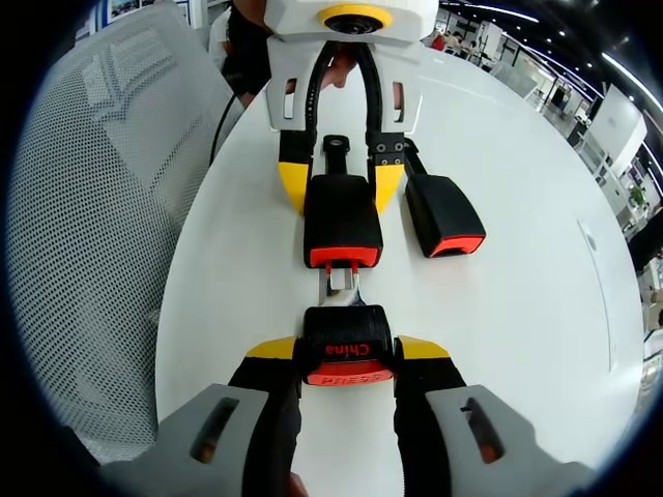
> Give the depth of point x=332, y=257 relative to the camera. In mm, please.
137 mm
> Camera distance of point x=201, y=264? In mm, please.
146 mm
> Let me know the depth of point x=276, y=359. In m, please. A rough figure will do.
0.08 m
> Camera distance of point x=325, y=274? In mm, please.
150 mm
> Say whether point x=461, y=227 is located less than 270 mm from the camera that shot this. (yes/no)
yes
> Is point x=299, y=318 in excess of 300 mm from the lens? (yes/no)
no
